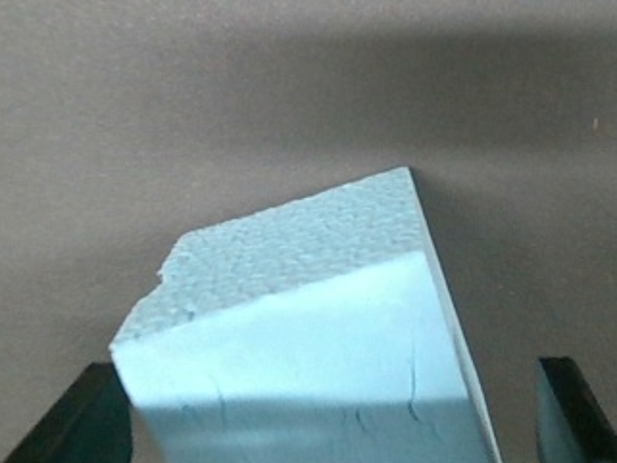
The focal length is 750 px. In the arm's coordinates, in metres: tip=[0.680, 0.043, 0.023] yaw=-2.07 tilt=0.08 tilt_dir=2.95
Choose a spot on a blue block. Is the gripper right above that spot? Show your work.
Blue block: at (321, 414)
Spot straight below the gripper: (336, 412)
Gap right in the picture ≈ 0.000 m
Gap up in the picture ≈ 0.021 m
Picture right, in the arm's axes = (cos(yaw), sin(yaw)) = (cos(-2.07), sin(-2.07)) = (-0.479, -0.878)
Picture up, in the arm's axes = (-sin(yaw), cos(yaw)) = (0.878, -0.479)
Move = gap right × picture right + gap up × picture up = 0.000 × (-0.479, -0.878) + 0.021 × (0.878, -0.479) = (0.018, -0.010) m
Target = tip + move = (0.680, 0.043) + (0.018, -0.010) = (0.698, 0.033) m
Length of the move = √(0.018² + (-0.010)²) = 0.021 m
Lined up (within 0.02 m)? 0.021 ≥ 0.02, so no
